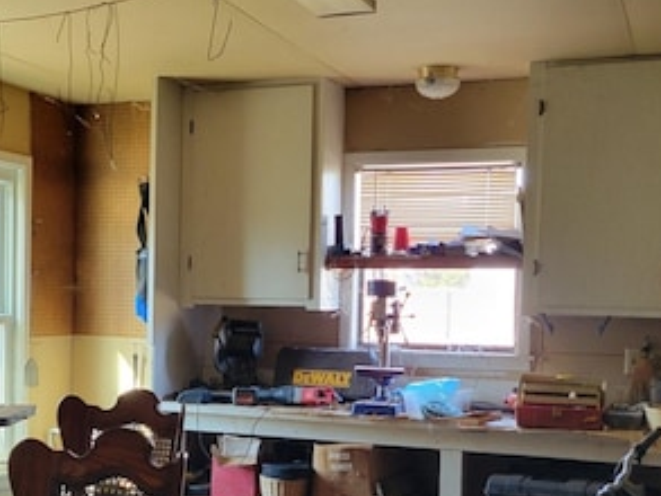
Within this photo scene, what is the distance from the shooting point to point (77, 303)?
5224 mm

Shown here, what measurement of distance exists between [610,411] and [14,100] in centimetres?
304

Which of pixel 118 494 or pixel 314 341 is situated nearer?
pixel 118 494

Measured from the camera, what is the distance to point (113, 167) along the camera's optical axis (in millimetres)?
5210

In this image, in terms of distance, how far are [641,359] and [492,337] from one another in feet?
2.15

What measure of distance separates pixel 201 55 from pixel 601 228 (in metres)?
1.74

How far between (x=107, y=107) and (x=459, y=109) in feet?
5.93

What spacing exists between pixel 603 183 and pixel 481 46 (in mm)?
726

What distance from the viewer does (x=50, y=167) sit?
5.08 metres

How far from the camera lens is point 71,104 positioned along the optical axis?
5216mm

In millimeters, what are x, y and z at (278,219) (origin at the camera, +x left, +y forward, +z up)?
(233, 4502, 121)

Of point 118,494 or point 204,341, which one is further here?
point 204,341

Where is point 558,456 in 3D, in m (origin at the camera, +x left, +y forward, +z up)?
(-0.85, 3.77, -0.78)

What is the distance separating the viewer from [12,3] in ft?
11.3

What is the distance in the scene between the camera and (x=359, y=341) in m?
4.83

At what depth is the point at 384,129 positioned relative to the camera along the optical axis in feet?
15.7

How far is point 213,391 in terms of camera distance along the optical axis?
14.8 feet

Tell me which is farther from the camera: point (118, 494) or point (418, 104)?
point (418, 104)

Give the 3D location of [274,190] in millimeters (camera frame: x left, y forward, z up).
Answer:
(254, 4518, 251)

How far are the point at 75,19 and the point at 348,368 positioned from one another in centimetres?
201

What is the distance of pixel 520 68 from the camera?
4.42 meters
